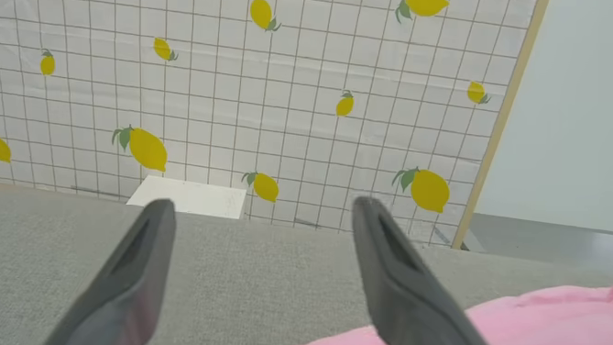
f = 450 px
Question: Estimate the distance from the camera to the surface at <119, 82>. Roughly is fine.
Answer: About 33 inches

Question: How far away does the surface at <370, 174> sit from the point where this was shot? Roughly is fine.
Answer: About 37 inches

Question: Compute the depth of the surface at <383, 309> in camera coordinates. Roughly is fine.
Answer: About 3 inches

